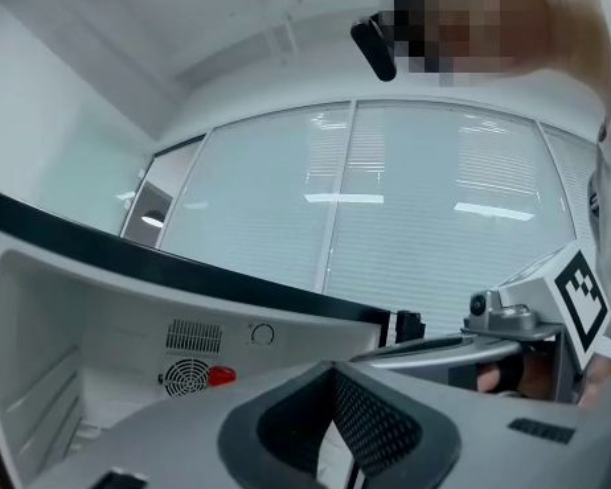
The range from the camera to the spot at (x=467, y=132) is 74.0 cm.
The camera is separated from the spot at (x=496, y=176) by 62.0 cm.
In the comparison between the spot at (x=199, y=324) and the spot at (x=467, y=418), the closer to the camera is the spot at (x=467, y=418).
